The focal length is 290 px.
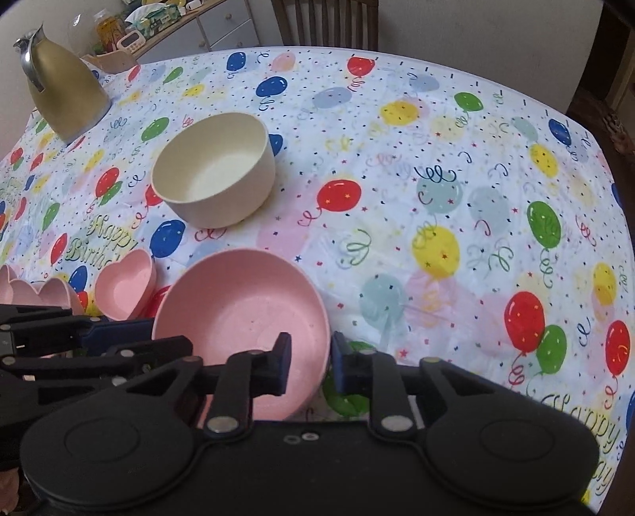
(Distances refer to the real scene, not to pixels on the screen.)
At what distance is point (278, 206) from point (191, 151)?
0.369 ft

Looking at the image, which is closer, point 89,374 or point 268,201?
point 89,374

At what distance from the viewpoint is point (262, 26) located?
90.9cm

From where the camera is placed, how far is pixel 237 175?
0.909 ft

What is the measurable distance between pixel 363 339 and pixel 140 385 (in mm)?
160

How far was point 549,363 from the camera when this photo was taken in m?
0.169

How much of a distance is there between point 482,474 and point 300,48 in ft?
1.733

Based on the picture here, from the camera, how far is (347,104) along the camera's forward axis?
31.1 centimetres

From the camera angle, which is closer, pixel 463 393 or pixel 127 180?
pixel 463 393

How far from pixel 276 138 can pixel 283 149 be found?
0.88 inches

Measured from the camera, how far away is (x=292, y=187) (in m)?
0.267

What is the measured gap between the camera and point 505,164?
24.8cm

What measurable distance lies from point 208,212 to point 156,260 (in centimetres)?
8.4

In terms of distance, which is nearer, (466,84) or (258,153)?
(258,153)

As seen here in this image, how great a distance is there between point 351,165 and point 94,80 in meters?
0.574

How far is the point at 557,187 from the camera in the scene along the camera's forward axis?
0.755ft

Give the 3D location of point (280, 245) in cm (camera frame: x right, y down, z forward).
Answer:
(-2.5, -2.0, 24.2)

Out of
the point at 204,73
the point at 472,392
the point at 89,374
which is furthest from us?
the point at 204,73

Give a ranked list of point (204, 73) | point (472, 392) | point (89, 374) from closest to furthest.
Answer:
1. point (472, 392)
2. point (89, 374)
3. point (204, 73)

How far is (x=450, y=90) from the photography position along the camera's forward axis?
30.5 cm

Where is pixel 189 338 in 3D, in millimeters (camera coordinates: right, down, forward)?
(-79, 44, 177)

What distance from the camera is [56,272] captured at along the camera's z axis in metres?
0.277

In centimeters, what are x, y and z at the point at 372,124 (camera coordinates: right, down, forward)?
(6.7, -15.9, 29.2)
